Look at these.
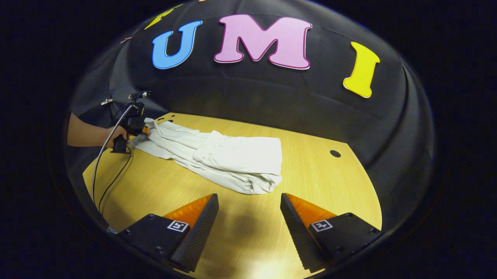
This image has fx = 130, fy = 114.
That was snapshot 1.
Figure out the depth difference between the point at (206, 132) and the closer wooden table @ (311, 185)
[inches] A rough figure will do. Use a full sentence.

Relative to the wooden table @ (311, 185), the point at (206, 132) is further back by 8 inches.

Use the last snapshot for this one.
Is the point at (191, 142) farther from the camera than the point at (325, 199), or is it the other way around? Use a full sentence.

In terms of distance to the camera, between the point at (191, 142) and the point at (325, 199) the larger belongs to the point at (191, 142).

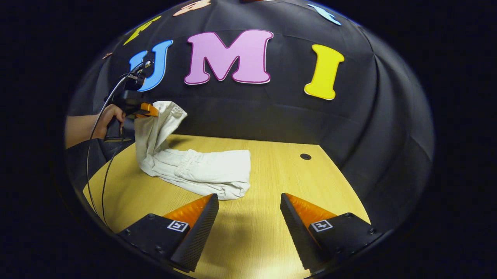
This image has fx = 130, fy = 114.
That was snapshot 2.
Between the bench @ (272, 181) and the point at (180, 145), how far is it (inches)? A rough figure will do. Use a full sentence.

As the crow flies, the point at (180, 145) to the bench @ (272, 181) is 18 inches.

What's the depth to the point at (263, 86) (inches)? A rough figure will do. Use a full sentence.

In camera coordinates, the point at (263, 86) has a depth of 18 inches.

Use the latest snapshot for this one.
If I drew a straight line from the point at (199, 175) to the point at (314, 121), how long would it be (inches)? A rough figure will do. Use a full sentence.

As the crow flies, the point at (199, 175) to the point at (314, 121) is 22 inches.

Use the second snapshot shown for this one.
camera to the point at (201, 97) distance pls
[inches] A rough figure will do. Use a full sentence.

The camera sees the point at (201, 97) at a depth of 20 inches.

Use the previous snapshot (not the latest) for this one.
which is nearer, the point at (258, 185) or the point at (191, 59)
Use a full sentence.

Looking at the point at (258, 185) and the point at (191, 59), what sits nearer the lens is the point at (258, 185).

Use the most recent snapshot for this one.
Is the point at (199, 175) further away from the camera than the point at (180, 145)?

No

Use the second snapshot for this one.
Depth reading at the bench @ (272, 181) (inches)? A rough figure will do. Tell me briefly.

The bench @ (272, 181) lies at roughly 15 inches from the camera.

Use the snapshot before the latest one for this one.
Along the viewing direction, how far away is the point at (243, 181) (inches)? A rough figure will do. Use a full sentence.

Looking through the camera, the point at (243, 181) is about 12 inches away.

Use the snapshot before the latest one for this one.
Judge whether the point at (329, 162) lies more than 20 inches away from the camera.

No

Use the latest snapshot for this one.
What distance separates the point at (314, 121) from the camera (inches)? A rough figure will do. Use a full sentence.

The point at (314, 121) has a depth from the camera of 21 inches.

